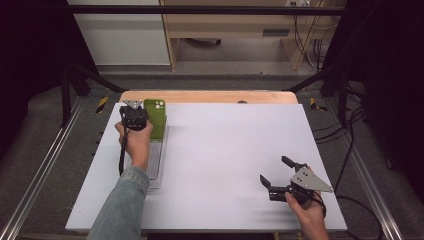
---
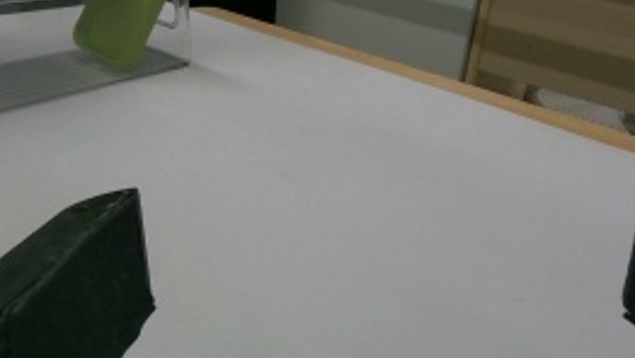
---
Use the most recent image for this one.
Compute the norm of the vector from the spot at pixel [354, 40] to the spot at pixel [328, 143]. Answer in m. Around 1.45 m
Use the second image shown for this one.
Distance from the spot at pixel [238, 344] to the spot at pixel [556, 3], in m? Around 1.41 m
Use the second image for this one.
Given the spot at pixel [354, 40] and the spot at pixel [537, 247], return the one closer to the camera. The spot at pixel [537, 247]
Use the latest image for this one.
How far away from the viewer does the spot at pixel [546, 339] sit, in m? Around 0.22 m
